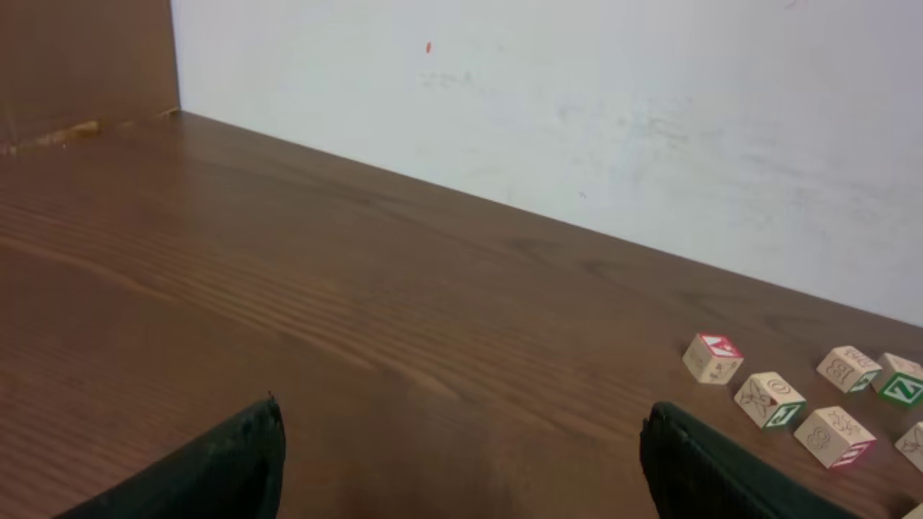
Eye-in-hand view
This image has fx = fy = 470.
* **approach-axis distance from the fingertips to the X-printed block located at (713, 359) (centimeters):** 24
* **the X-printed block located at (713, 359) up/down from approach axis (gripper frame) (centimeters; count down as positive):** +17
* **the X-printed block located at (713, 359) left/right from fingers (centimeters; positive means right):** +20
